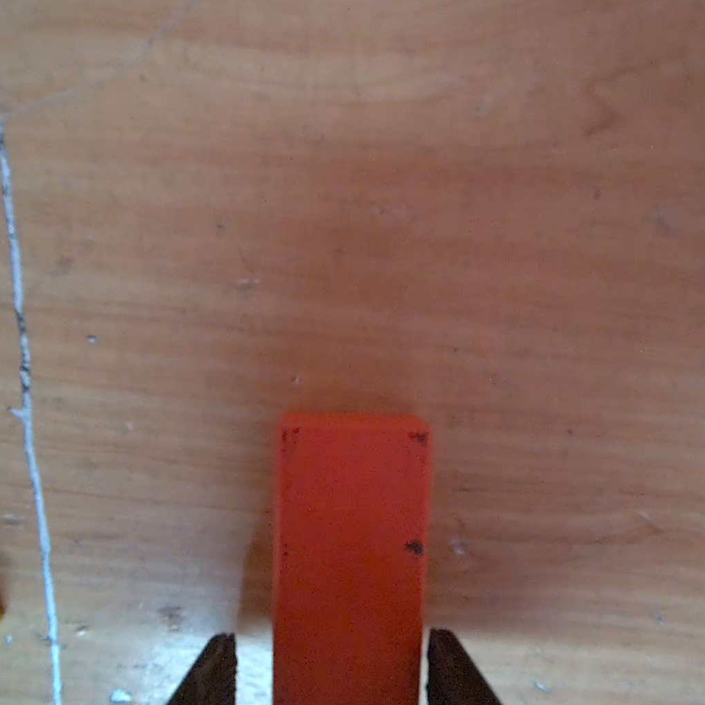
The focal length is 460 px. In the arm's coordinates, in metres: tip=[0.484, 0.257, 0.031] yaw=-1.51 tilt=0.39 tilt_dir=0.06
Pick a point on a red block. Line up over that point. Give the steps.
Red block: at (350, 461)
Going straight down, the gripper lands at: (336, 659)
Gap right in the picture ≈ 0.002 m
Gap up in the picture ≈ 0.039 m
Picture right, in the arm's axes = (cos(yaw), sin(yaw)) = (cos(-1.51), sin(-1.51)) = (0.061, -0.998)
Picture up, in the arm's axes = (-sin(yaw), cos(yaw)) = (0.998, 0.061)
Move = gap right · picture right + gap up · picture up = 0.002 · (0.061, -0.998) + 0.039 · (0.998, 0.061) = (0.039, 0.000) m
Goal = tip + move = (0.484, 0.257) + (0.039, 0.000) = (0.523, 0.257) m
Distance to move = √(0.039² + 0.000²) = 0.039 m
Already lined up (within 0.02 m)? 0.039 ≥ 0.02, so no
